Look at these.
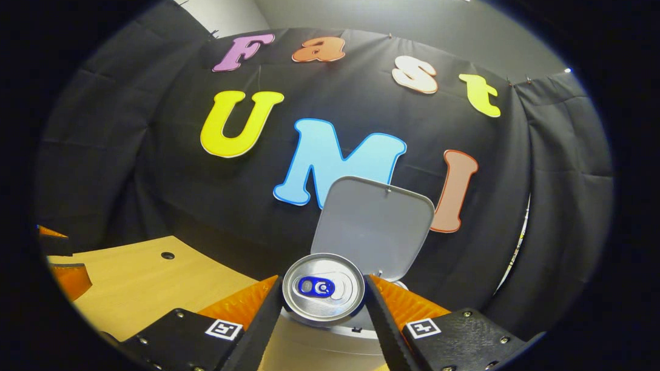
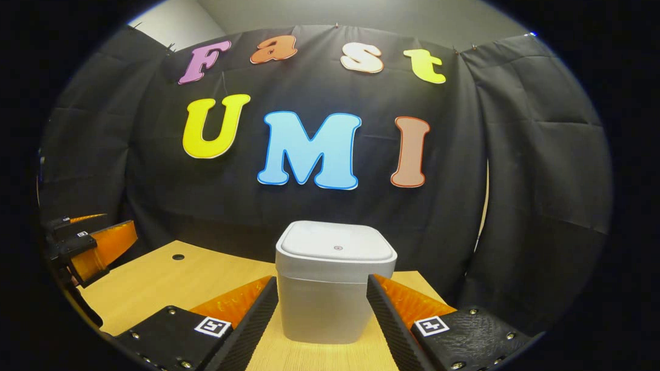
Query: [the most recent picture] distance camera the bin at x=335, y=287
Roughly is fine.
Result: The camera is 26 centimeters from the bin at x=335, y=287.
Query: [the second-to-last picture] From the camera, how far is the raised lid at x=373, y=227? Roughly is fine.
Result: 31 centimeters.
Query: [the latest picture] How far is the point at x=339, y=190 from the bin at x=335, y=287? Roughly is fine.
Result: Around 43 centimeters, point to point.
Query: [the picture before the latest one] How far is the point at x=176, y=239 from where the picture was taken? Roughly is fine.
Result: Around 65 centimeters.
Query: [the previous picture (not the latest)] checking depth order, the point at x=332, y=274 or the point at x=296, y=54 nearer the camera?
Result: Going with the point at x=332, y=274.
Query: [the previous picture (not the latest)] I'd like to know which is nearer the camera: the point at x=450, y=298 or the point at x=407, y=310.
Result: The point at x=407, y=310 is closest.
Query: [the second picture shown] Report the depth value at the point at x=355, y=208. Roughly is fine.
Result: It's roughly 68 centimeters from the lens.
